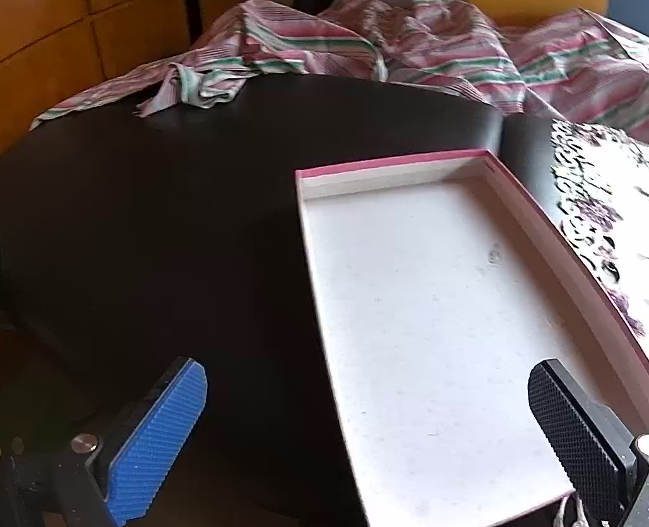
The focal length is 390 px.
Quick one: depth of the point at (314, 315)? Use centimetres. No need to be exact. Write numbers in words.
Twenty-seven centimetres.
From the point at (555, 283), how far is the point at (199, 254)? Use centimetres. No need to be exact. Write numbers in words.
Twenty-nine centimetres.
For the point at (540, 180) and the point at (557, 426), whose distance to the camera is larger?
The point at (540, 180).
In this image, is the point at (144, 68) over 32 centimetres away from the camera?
Yes.
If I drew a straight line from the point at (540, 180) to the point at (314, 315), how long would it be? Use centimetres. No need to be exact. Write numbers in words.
Twenty-eight centimetres.
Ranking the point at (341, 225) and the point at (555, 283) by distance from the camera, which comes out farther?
The point at (341, 225).
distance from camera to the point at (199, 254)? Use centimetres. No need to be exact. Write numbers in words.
Thirty-two centimetres.
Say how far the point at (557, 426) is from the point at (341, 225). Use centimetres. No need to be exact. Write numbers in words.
Twenty-six centimetres.
